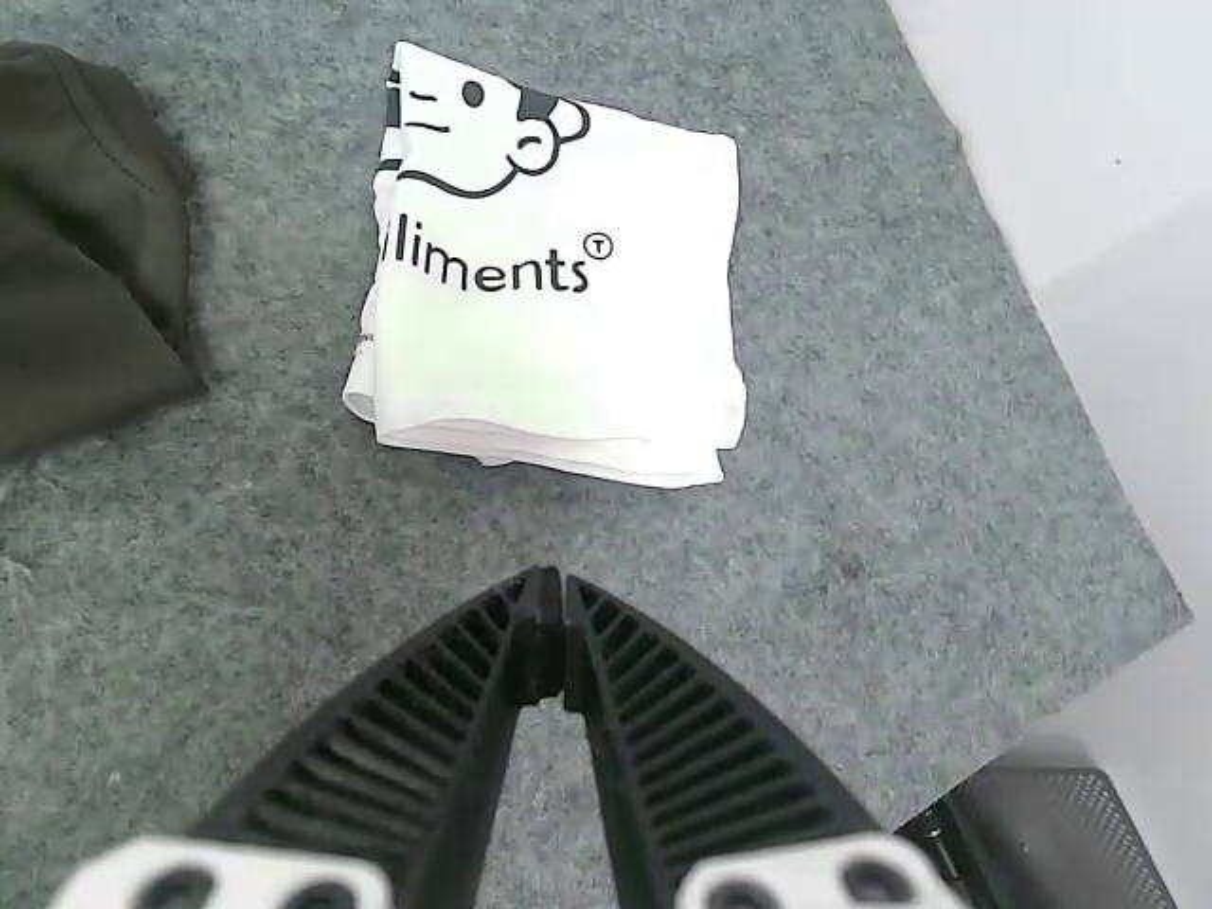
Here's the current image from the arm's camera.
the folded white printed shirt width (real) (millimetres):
141
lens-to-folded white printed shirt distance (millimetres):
326
